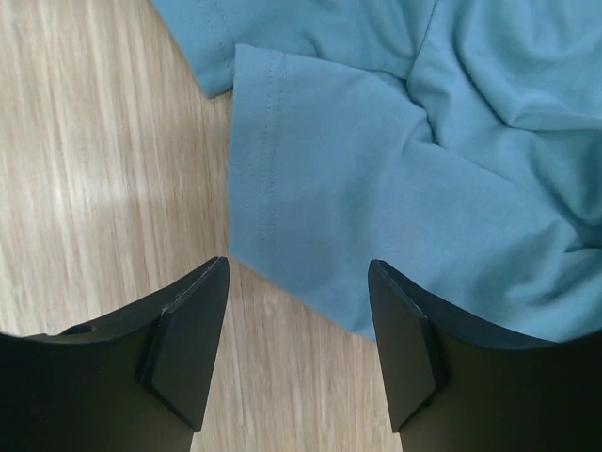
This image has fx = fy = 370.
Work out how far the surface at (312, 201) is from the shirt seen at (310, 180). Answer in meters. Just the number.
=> 0.011
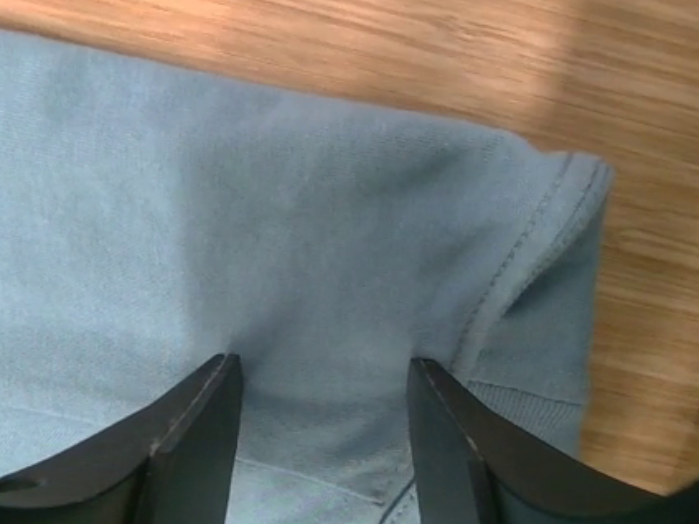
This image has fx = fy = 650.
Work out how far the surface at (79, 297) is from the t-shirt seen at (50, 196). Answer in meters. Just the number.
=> 0.023
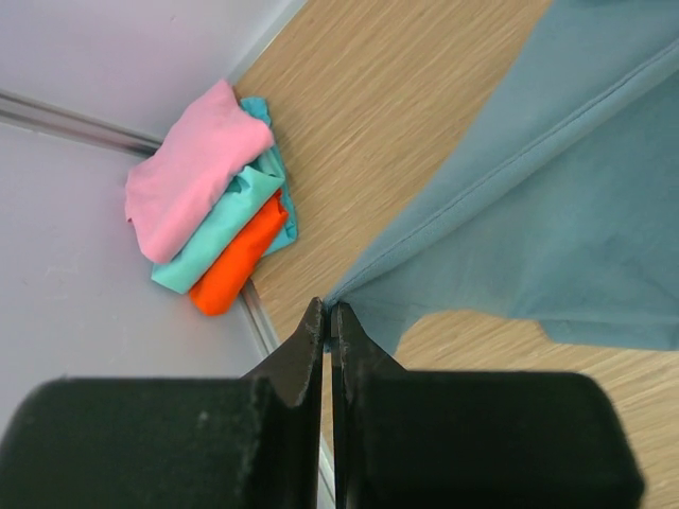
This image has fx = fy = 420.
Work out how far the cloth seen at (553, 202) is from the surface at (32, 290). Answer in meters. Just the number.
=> 0.520
